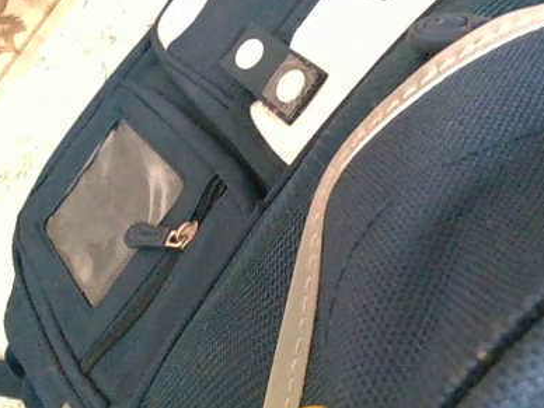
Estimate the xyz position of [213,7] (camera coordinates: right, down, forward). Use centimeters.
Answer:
(-2.9, -10.0, 28.9)

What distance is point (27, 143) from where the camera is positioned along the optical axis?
427mm

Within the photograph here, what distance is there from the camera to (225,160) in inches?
10.25

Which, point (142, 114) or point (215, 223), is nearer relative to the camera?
point (215, 223)

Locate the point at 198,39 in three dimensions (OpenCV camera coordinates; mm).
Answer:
(-37, -83, 289)

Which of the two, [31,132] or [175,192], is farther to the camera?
[31,132]

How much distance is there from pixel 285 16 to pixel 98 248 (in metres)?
0.155

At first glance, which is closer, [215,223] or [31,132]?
[215,223]

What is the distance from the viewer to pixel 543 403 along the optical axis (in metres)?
0.055

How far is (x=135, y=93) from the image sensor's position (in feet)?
1.039

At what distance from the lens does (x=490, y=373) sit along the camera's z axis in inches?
2.32

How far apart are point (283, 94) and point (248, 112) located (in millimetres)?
24

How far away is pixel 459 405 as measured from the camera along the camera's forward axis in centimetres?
5.9

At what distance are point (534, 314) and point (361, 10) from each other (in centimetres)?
18.0

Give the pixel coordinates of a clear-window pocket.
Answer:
(112, 209)

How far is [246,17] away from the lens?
0.881 ft

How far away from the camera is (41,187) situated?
0.351 metres

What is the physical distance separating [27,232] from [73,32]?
17.3 centimetres
